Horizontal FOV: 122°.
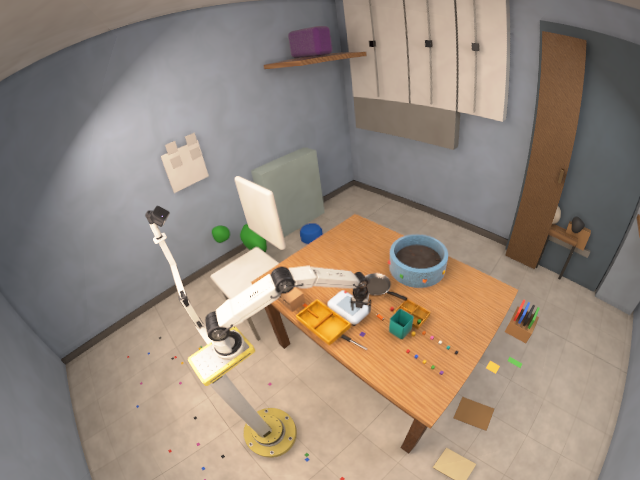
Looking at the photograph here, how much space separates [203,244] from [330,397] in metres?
2.010

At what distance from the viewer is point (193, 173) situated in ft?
8.547

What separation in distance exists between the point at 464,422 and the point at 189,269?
9.473ft

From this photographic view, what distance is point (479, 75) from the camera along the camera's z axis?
207.3cm

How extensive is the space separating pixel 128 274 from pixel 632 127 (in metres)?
4.589

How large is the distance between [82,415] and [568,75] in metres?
4.845

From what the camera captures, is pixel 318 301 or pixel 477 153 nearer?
pixel 318 301

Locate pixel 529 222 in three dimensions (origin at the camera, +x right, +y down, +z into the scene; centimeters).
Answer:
(196.3, -16.4, 234.2)

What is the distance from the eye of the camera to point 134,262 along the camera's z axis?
8.258 feet

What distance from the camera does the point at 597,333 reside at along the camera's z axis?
1.767m

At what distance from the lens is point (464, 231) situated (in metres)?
3.157

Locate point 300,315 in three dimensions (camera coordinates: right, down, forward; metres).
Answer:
(-0.107, 0.414, 1.612)

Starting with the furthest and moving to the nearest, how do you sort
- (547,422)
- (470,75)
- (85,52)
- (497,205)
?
(497,205) > (470,75) > (85,52) > (547,422)

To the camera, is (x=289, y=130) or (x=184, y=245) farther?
(x=289, y=130)

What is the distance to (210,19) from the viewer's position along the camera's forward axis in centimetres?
207.0

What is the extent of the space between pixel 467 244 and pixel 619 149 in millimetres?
1876

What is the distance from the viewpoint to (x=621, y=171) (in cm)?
150.9

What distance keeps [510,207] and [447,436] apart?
7.391 ft

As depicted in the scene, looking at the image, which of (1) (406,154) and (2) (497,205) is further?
(1) (406,154)

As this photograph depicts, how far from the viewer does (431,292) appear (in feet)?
5.363

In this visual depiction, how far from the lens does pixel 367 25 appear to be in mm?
2567

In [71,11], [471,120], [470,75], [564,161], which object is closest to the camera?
[71,11]

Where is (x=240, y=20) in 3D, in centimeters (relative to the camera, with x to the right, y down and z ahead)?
(-75.4, -208.3, 225.5)
